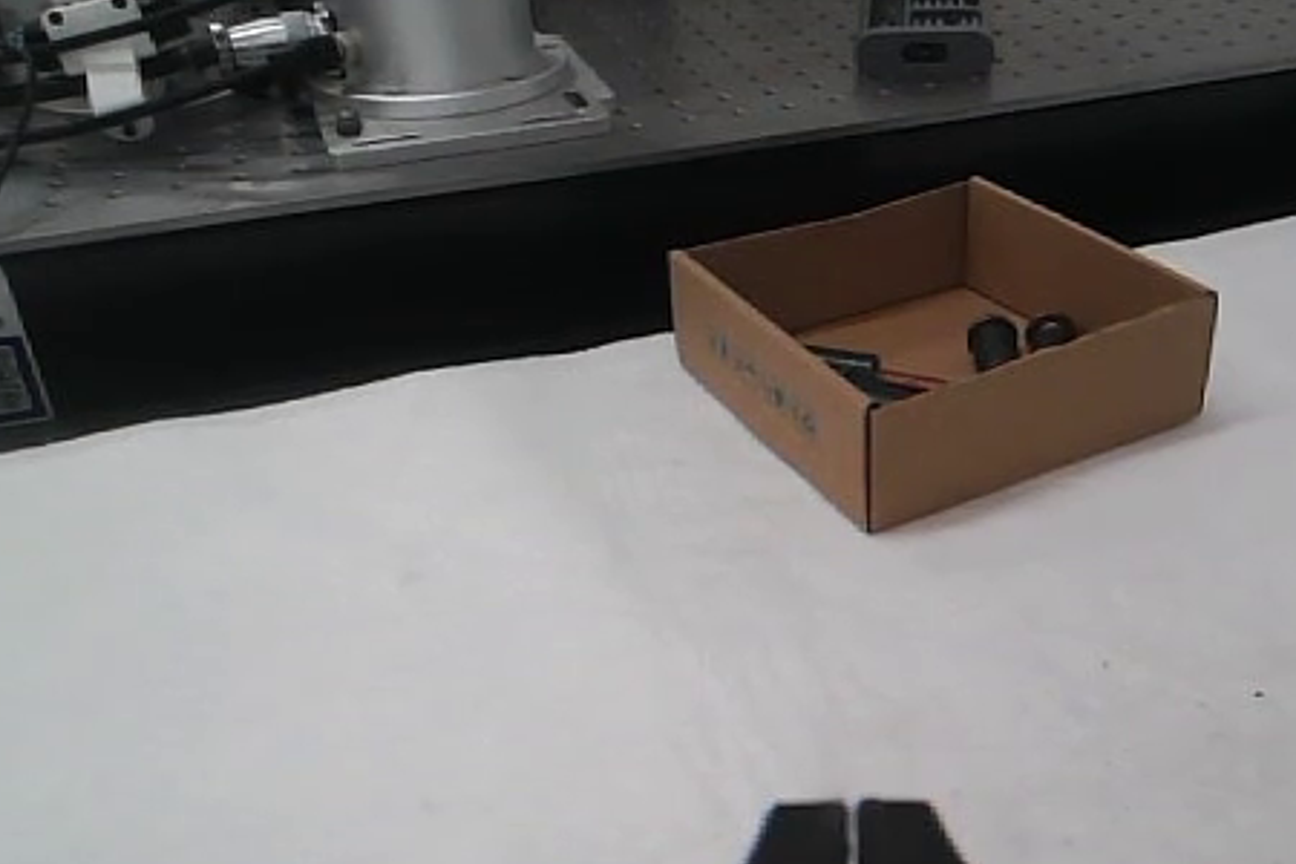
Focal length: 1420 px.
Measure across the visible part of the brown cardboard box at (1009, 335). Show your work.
Real span ≈ 18.0 cm
Endpoints: (728, 403), (1207, 288)
Span in the image = √((1207 − 728)² + (403 − 288)²) = 493 px
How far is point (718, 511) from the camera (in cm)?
49.1
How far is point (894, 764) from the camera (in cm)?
38.4
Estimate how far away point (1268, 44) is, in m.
0.751
